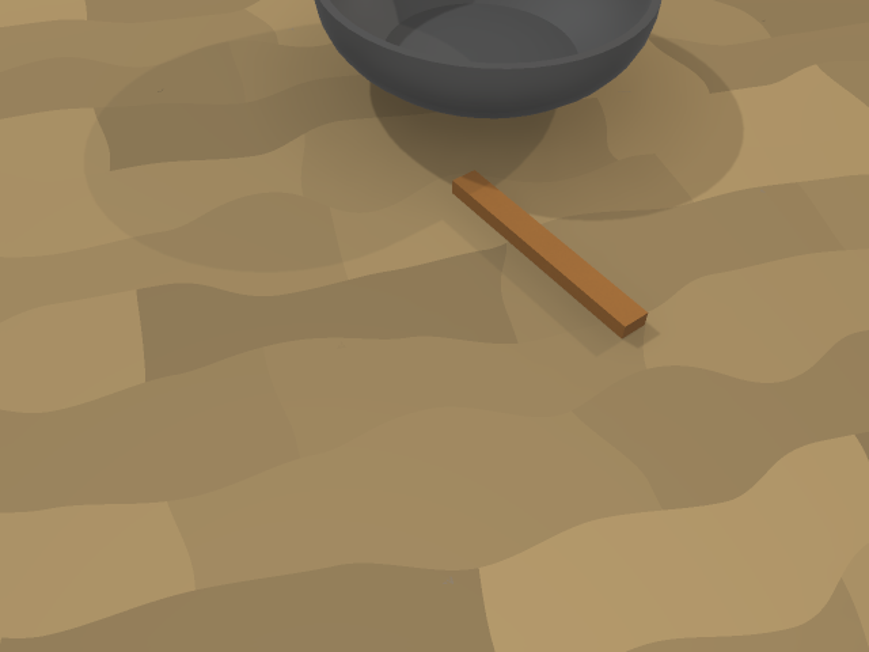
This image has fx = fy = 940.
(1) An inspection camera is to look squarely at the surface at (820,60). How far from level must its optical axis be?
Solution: 90°
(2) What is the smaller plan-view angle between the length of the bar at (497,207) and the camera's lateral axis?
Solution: 53°
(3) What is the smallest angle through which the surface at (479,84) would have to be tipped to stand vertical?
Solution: 8°
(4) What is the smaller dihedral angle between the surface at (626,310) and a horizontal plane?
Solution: 0°
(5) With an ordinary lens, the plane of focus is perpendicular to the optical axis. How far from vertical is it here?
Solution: 48°
